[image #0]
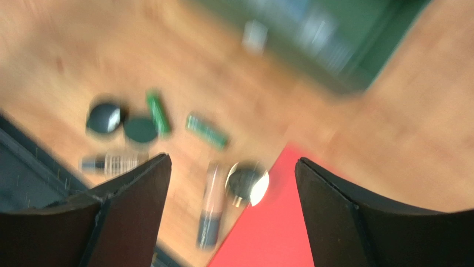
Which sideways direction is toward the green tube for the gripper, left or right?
Left.
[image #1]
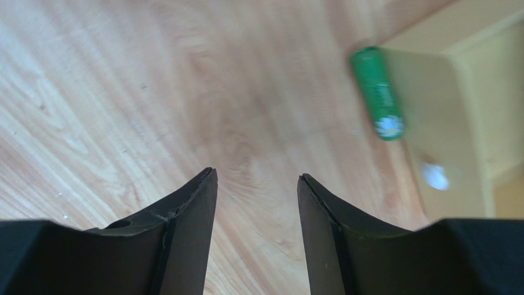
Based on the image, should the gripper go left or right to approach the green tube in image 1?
Right.
